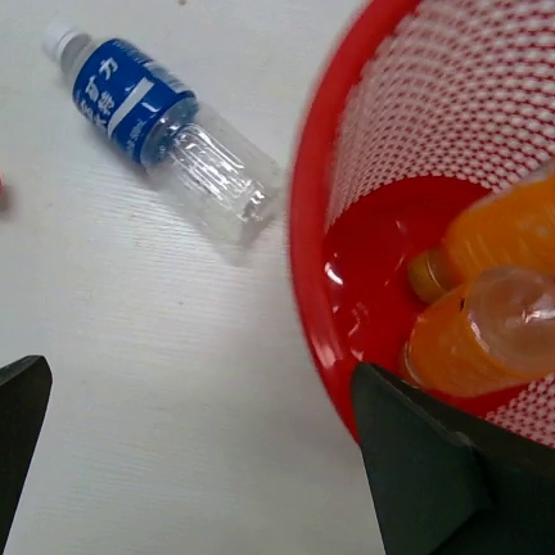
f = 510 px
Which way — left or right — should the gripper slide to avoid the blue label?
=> Right
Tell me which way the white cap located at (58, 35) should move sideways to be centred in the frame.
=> Right
